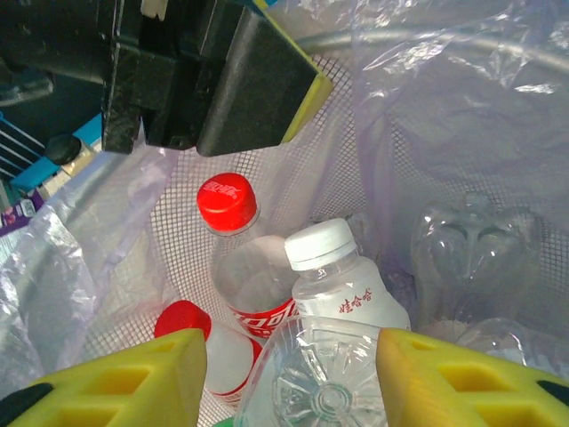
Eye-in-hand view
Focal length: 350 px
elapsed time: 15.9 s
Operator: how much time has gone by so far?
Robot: 15.9 seconds have gone by.
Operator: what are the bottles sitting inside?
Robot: they're inside a mesh bin lined with a see-through plastic bag.
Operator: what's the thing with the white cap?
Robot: it's a plastic bottle with a white label that has red chinese characters on it.
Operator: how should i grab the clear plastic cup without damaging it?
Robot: grip it gently by the sides, since thin plastic can crush easily.
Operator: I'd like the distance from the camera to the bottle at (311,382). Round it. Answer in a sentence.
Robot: The bottle at (311,382) sits about 18 centimetres away.
